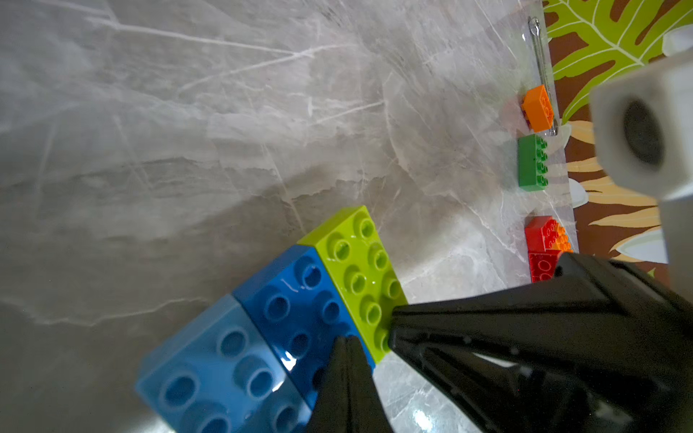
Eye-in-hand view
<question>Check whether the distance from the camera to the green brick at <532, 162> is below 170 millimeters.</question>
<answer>No</answer>
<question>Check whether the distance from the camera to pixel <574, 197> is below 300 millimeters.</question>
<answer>No</answer>
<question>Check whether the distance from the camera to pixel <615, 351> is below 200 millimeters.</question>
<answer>Yes</answer>
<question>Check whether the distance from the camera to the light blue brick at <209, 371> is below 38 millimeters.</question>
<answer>No</answer>
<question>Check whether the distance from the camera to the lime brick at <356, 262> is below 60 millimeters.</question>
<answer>No</answer>
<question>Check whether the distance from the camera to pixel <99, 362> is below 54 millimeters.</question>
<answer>No</answer>
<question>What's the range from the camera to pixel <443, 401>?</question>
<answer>The depth of pixel <443, 401> is 203 millimeters.</answer>
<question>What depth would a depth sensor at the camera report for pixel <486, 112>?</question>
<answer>From the look of it, pixel <486, 112> is 278 millimeters from the camera.</answer>
